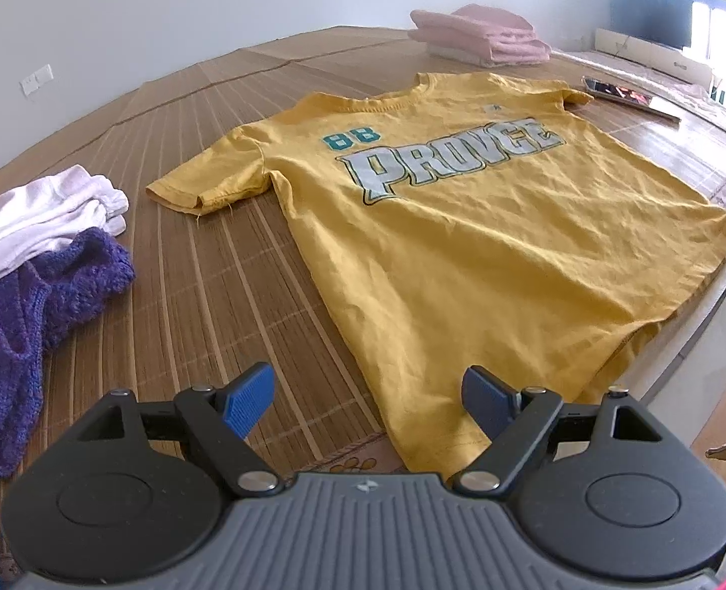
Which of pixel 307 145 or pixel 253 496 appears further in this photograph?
pixel 307 145

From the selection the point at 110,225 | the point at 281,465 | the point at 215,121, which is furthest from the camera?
the point at 215,121

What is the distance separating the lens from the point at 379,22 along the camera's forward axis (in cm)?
158.4

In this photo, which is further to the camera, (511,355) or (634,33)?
(634,33)

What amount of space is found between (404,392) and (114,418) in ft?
0.378

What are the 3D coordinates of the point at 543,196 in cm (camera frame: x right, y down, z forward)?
(13.3, -7.3, 24.9)

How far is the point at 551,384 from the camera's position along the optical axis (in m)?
0.153

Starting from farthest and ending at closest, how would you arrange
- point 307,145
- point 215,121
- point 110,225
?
1. point 215,121
2. point 307,145
3. point 110,225

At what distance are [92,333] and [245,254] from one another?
0.410ft

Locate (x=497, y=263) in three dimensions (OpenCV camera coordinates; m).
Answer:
(0.077, -0.018, 0.207)

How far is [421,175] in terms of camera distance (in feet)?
0.922

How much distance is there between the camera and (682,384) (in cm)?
15.3

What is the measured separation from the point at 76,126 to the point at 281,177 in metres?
1.177

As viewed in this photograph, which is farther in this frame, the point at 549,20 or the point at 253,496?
the point at 549,20

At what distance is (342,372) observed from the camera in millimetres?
174

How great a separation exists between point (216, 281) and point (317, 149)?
0.545ft

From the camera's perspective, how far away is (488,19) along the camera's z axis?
21.15 inches

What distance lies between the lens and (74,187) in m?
0.251

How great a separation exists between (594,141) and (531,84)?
19.2 cm

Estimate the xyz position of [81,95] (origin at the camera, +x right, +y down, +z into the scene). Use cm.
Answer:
(-122.9, -85.1, 111.0)

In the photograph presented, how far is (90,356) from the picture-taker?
0.196 metres

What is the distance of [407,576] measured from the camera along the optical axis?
0.039m

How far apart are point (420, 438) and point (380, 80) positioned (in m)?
0.527
